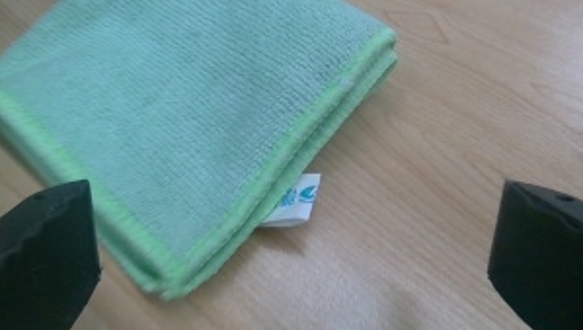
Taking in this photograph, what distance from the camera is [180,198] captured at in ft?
0.44

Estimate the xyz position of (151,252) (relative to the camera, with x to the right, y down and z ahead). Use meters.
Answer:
(-0.042, 0.026, 0.123)

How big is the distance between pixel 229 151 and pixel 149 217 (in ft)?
0.11

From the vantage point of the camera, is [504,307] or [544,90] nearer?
[504,307]

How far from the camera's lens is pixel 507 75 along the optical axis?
184 millimetres

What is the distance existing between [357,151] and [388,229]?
0.106ft

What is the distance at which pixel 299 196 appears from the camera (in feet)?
0.47

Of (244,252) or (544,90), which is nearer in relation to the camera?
(244,252)

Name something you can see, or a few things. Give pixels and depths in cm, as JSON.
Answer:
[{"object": "small white label", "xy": [295, 202], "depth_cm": 14.1}]

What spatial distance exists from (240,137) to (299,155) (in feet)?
0.07

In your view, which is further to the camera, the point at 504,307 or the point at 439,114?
the point at 439,114

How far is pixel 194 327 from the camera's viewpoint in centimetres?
13.0

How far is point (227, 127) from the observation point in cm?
14.1

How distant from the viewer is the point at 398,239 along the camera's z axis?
146 millimetres

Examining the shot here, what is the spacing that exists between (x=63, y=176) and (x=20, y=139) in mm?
25

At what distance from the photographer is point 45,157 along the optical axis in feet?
0.44

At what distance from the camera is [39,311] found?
6.6 centimetres

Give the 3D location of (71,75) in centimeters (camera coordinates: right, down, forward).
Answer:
(-8.1, -3.3, 15.0)
